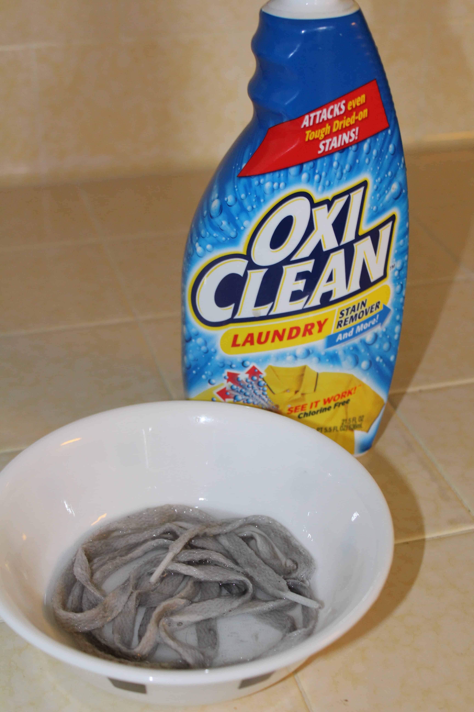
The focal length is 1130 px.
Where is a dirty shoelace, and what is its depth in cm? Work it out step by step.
Pixel: (185, 586)
Endpoints: (53, 599), (313, 571)
Size in the image = sqrt((313 - 53)**2 + (599 - 571)**2) = 262 px
True size ~ 10.5 cm
Distance = focal length * true size / size in the image = 1130 * 10.5 / 262 = 45.3 cm
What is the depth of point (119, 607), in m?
0.44
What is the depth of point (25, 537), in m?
0.45
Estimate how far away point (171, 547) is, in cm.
46.0
